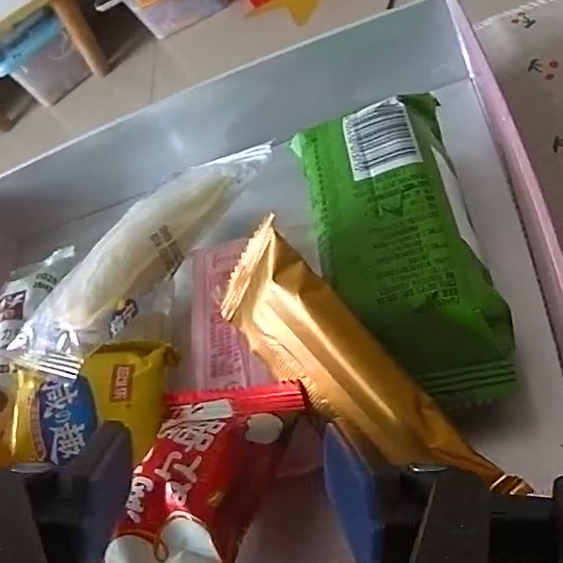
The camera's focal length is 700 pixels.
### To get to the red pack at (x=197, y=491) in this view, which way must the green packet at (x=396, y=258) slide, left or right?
Left.

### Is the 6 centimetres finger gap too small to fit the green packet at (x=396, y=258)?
No.

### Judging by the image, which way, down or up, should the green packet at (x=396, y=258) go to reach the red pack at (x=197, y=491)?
Down.

